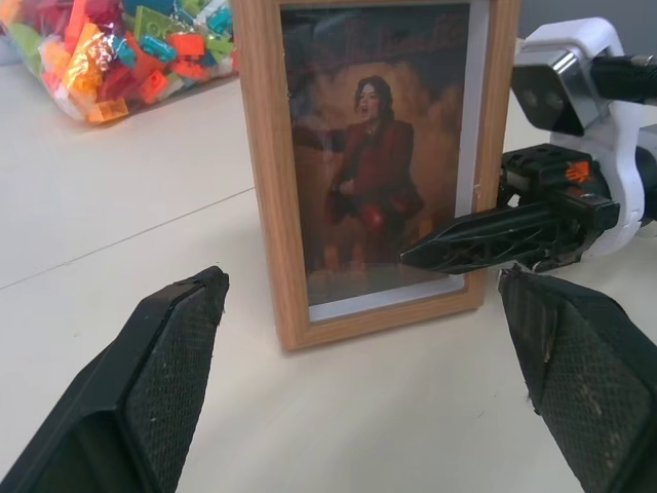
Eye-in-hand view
Which of these two is further from the camera: the portrait at (381, 154), the spot at (145, 26)? The spot at (145, 26).
Estimate how far from the lens the spot at (607, 78) is. (Unit: meters) Round it. Approx. 0.16 metres.
What is the depth value of the spot at (493, 118)? (Unit: meters) Round it. Approx. 0.18 metres.
